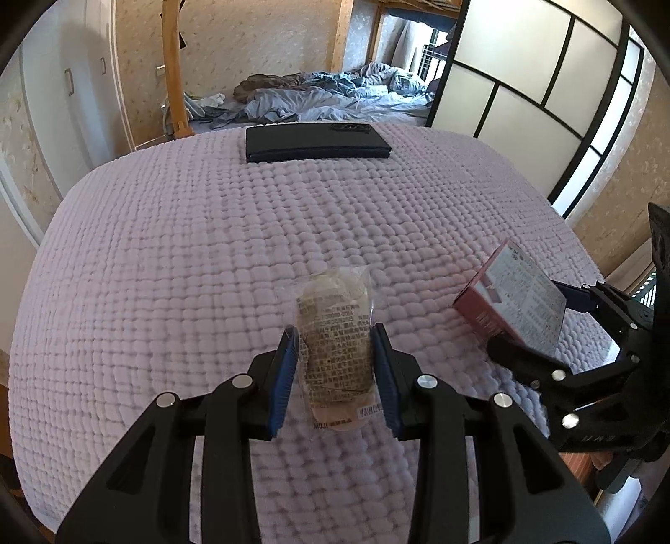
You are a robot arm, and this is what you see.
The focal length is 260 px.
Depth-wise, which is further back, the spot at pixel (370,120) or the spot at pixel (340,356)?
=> The spot at pixel (370,120)
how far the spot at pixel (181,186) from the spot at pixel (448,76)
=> 49.0 in
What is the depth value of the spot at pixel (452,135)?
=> 14.4 in
